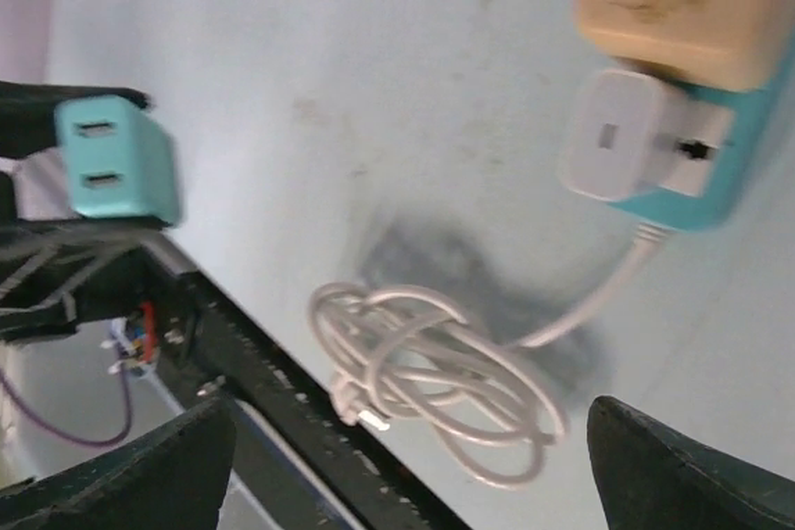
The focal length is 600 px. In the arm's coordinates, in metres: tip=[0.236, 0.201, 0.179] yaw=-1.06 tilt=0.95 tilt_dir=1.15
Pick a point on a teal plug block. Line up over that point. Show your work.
Teal plug block: at (114, 142)
Spot straight below the gripper: (648, 321)
Gap right in the picture ≈ -0.122 m
Gap up in the picture ≈ 0.074 m
Picture right, in the arm's axes = (cos(yaw), sin(yaw)) = (cos(-1.06), sin(-1.06)) = (0.489, -0.872)
Picture up, in the arm's axes = (-sin(yaw), cos(yaw)) = (0.872, 0.489)
Move = gap right × picture right + gap up × picture up = -0.122 × (0.489, -0.872) + 0.074 × (0.872, 0.489) = (0.005, 0.143) m
Target = tip + move = (0.236, 0.201) + (0.005, 0.143) = (0.241, 0.344) m
Length of the move = √(0.005² + 0.143²) = 0.143 m
Lined up before the move (within 0.02 m)? 0.143 ≥ 0.02, so no
